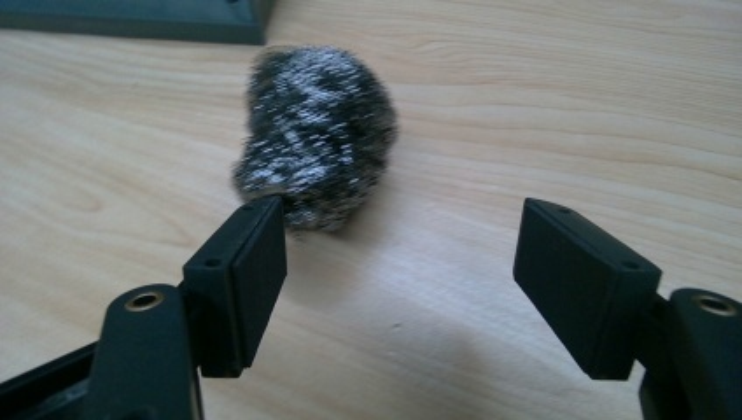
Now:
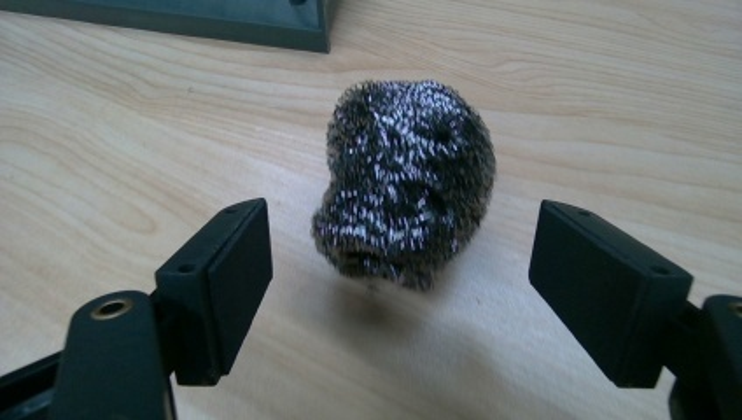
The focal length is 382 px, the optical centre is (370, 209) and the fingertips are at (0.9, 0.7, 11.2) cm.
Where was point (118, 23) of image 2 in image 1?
[65, 30]
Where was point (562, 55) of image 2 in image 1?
[477, 33]
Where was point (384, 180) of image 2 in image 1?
[284, 126]
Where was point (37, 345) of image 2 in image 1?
out of view
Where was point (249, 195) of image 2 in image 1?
[190, 172]
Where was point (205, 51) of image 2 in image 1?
[149, 51]
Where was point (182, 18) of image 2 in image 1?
[125, 21]
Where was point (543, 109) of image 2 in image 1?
[458, 80]
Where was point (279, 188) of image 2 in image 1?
[216, 163]
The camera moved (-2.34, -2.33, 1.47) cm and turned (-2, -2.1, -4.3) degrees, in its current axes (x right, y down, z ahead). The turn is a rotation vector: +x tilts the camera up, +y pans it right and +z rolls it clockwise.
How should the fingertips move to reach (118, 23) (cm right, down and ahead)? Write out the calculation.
In image 1: (65, 30)
Lens distortion: small
With the camera's turn undone = (65, 30) rotated by (2, 2.1, 4.3) degrees = (97, -3)
Parallax in y = -3 - 23 = -26 px
Pixels from centre = -3 - 209 = -212 px
Depth = (focal length * move down - pixels from centre * move ahead) / parallax = (382 * (-2.33) - (-212) * 1.47) / (-26) = (-890.06 - (-311.64)) / (-26) = -578.42 / (-26) = 22.2 cm
Right of the camera ≈ -14.8 cm
Down from the camera ≈ -11.0 cm
From the fingertips = (right, down, depth) - fingertips = (-14.8, -11.0, 22.2) - (0.9, 0.7, 11.2) = (-15.7, -11.7, 11.0) cm
Between the fingers? no
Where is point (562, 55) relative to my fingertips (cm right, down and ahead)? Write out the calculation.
In image 1: (477, 33)
Lens distortion: small
With the camera's turn undone = (477, 33) rotated by (2, 2.1, 4.3) degrees = (508, 24)
Parallax in x = 508 - 562 = -54 px
Pixels from centre = 508 - 370 = 138 px
Depth = (focal length * move right - pixels from centre * move ahead) / parallax = (382 * (-2.34) - 138 * 1.47) / (-54) = (-893.88 - 202.86) / (-54) = -1096.74 / (-54) = 20.3 cm
Right of the camera ≈ 10.3 cm
Down from the camera ≈ -8.3 cm
From the fingertips = (right, down, depth) - fingertips = (10.3, -8.3, 20.3) - (0.9, 0.7, 11.2) = (9.4, -9.0, 9.1) cm
Between the fingers? no
